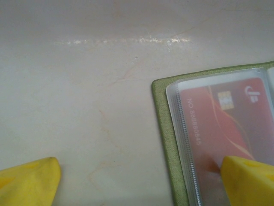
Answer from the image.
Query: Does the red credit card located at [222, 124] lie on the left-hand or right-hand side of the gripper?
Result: I'm going with right.
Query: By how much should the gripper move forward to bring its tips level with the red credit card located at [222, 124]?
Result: Approx. 0.016 m.
